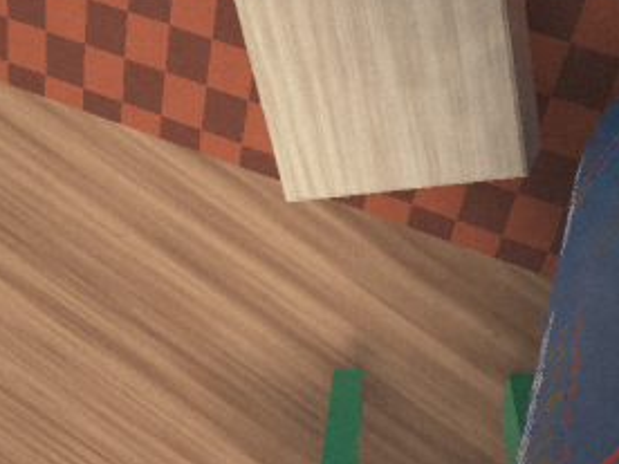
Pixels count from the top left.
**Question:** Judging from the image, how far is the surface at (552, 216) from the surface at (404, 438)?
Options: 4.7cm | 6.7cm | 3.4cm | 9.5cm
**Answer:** 6.7cm

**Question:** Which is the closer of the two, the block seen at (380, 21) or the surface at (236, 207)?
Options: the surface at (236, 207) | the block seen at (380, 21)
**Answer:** the block seen at (380, 21)

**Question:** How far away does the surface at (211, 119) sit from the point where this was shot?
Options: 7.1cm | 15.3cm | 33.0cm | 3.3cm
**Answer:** 15.3cm

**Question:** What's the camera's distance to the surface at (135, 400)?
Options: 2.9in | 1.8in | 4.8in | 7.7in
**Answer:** 7.7in

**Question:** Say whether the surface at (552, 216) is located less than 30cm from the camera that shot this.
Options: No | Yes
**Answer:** Yes

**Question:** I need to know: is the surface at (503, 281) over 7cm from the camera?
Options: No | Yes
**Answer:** Yes

